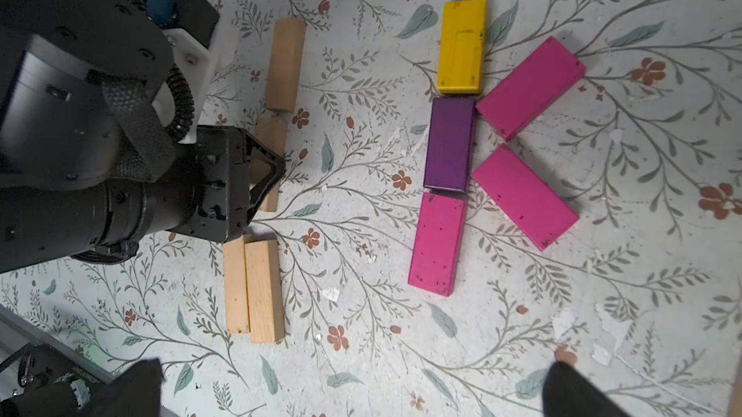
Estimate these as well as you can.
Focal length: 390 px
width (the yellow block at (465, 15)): 0.028 metres
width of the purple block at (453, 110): 0.029 metres
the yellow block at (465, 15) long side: 0.061 metres
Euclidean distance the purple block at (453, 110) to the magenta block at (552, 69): 0.064 metres
